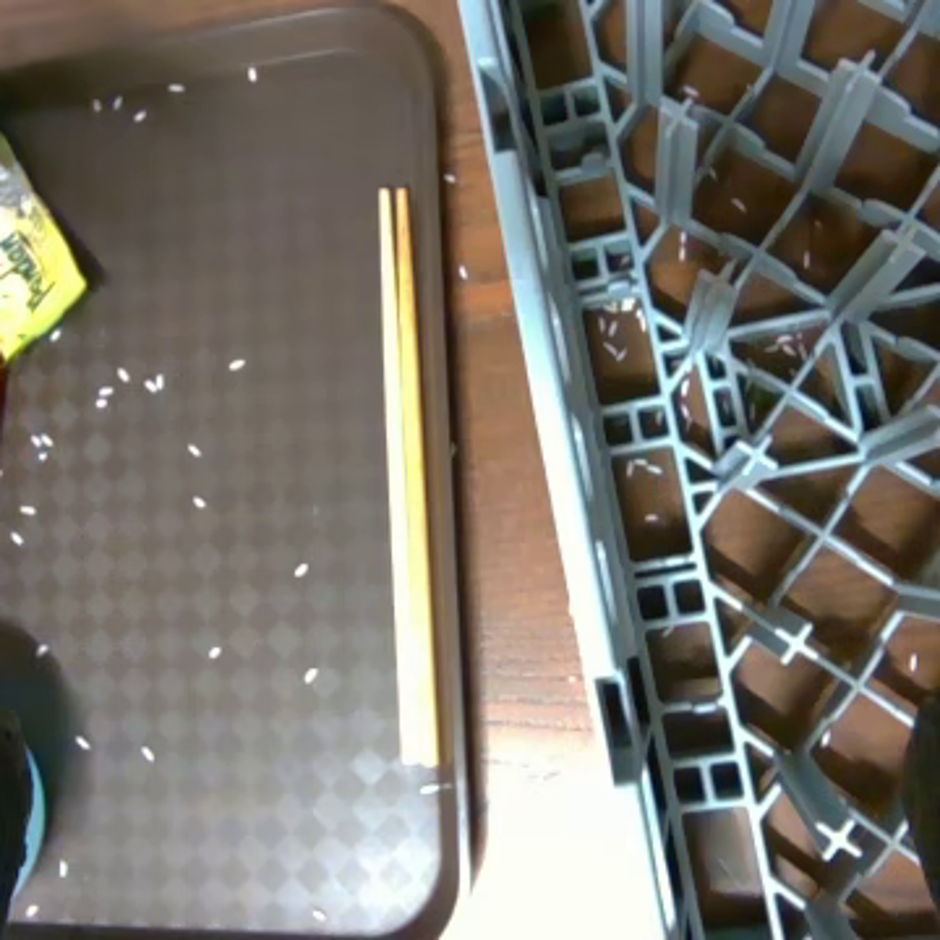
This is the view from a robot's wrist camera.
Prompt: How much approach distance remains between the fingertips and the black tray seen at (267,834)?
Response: 184 mm in the pointing direction.

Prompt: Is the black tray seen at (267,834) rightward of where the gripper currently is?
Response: nope

